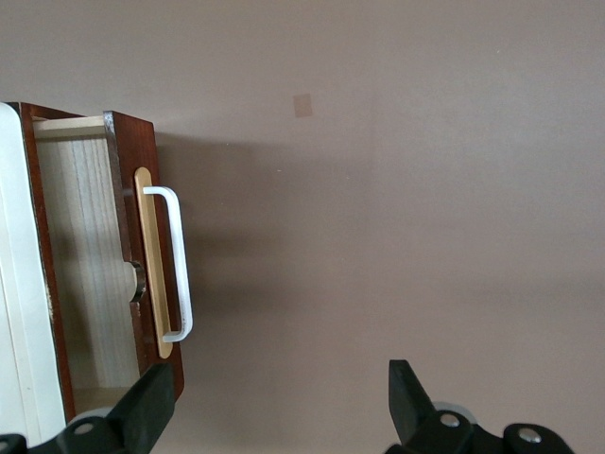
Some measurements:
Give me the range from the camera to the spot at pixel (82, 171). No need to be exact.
~16 inches
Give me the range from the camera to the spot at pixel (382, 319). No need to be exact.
~22 inches
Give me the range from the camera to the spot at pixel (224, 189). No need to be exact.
~21 inches
